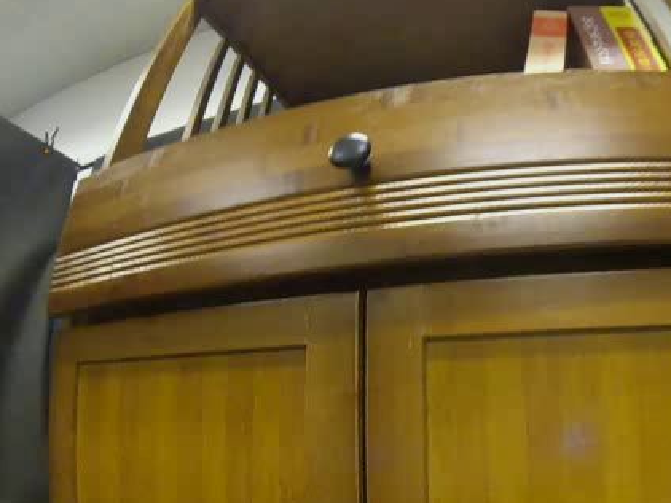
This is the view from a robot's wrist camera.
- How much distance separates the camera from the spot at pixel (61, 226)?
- 130.0cm
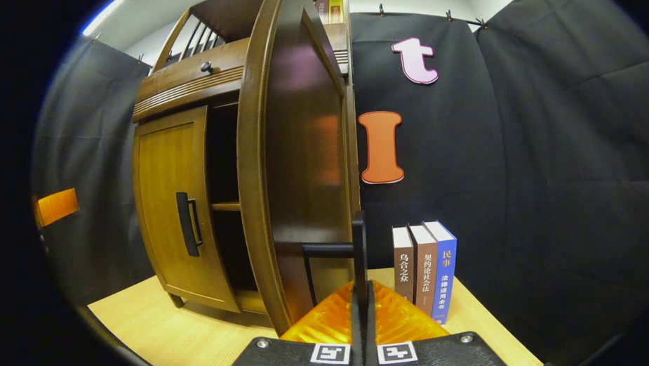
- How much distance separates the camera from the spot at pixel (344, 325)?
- 8.3cm
